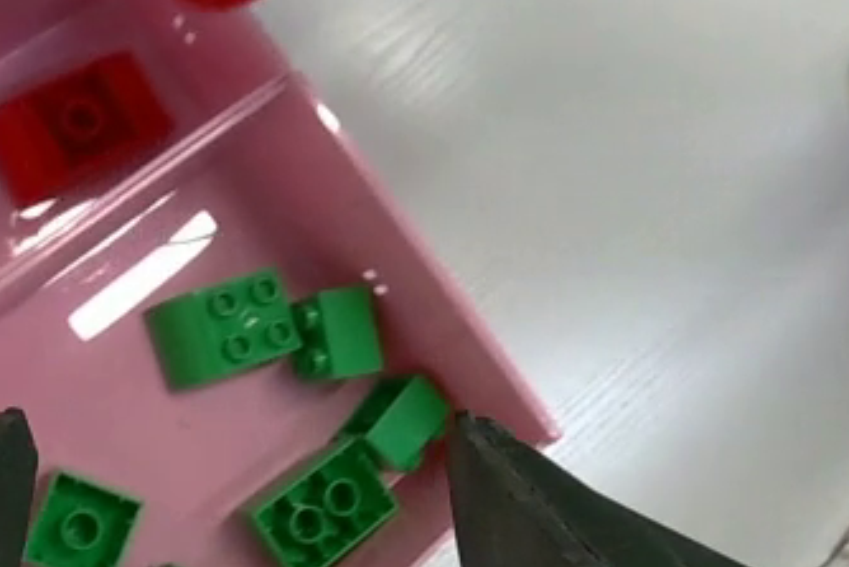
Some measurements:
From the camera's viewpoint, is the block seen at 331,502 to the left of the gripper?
no
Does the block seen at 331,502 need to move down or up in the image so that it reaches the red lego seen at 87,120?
up
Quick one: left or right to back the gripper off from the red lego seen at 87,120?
right
